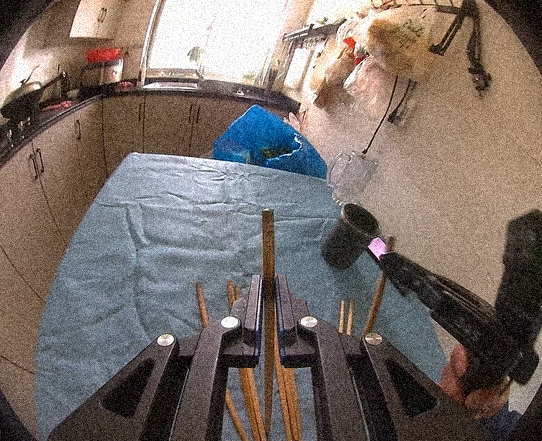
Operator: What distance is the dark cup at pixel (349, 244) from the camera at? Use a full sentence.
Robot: Along the camera's viewing axis, the dark cup at pixel (349, 244) is 34.1 centimeters out.
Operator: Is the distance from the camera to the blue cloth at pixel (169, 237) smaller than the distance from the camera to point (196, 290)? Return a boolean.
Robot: False
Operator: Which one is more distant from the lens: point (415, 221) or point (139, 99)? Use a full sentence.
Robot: In this photo, of point (415, 221) and point (139, 99), the more distant one is point (139, 99).
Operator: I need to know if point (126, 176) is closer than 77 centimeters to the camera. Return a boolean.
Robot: True
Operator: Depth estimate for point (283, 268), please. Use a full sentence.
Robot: The distance between the camera and point (283, 268) comes out to 34.4 centimeters.
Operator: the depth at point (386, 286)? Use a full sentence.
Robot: The estimated depth of point (386, 286) from the camera is 37.7 centimeters.
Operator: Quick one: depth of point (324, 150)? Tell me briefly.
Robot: The z-distance from the camera to point (324, 150) is 101.7 centimeters.
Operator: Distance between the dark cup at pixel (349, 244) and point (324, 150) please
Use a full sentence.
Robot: The real-world distance between the dark cup at pixel (349, 244) and point (324, 150) is approximately 81.8 centimeters.
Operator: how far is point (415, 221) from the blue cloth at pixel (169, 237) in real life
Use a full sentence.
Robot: Going straight from the blue cloth at pixel (169, 237) to point (415, 221) covers 64.8 centimeters.
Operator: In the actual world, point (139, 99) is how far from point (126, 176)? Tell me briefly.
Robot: The 3D distance between point (139, 99) and point (126, 176) comes to 110.3 centimeters.
